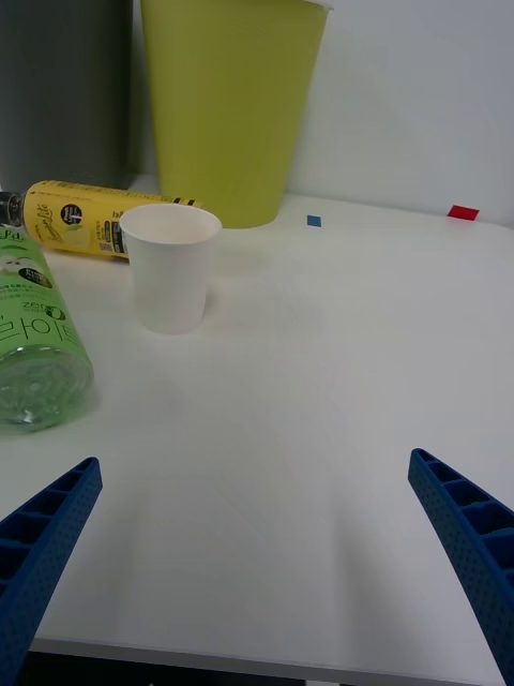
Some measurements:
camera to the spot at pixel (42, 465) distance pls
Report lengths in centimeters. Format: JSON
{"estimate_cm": 22.7}

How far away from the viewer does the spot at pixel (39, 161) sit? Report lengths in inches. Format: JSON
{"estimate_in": 18.5}

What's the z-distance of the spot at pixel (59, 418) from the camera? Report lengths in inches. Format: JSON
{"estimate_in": 9.6}

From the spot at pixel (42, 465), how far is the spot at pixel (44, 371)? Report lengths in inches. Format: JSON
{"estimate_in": 2.1}

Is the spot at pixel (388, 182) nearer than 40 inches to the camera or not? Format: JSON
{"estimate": true}

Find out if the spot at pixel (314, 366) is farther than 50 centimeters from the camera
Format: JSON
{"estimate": false}

